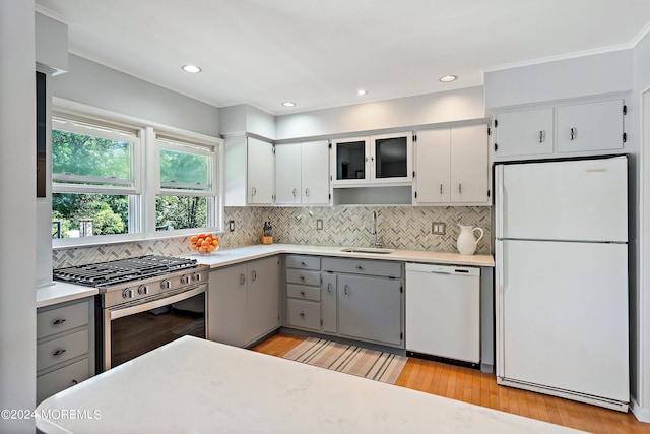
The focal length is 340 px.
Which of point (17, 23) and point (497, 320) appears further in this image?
point (497, 320)

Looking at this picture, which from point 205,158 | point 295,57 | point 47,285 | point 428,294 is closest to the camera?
point 47,285

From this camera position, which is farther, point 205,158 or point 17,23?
point 205,158

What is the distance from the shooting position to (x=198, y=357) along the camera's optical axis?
3.24 ft

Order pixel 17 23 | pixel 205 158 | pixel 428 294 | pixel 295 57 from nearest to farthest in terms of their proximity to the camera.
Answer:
pixel 17 23 → pixel 295 57 → pixel 428 294 → pixel 205 158

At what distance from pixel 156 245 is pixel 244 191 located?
104 centimetres

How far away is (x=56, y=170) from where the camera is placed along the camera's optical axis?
2.40 metres

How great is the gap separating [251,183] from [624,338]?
344 cm

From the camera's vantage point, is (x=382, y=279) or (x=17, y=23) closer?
(x=17, y=23)

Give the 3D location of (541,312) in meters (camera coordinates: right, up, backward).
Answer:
(1.62, -0.71, -2.53)

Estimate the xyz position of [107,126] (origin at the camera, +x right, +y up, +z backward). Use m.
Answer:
(-1.74, 0.72, -2.70)

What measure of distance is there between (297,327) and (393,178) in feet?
6.24

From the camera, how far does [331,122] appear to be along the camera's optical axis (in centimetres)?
375

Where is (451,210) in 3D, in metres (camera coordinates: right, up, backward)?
(1.32, 0.06, -3.53)

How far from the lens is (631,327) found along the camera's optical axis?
7.75 ft

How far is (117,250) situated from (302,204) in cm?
193

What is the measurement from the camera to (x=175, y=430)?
657mm

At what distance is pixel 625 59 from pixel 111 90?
3.79 meters

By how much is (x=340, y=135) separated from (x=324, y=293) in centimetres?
172

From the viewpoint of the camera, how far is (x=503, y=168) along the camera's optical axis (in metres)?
2.63

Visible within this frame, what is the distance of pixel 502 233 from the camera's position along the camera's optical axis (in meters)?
2.63

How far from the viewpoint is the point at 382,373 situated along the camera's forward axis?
9.41 ft

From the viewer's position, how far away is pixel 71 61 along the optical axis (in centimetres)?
240
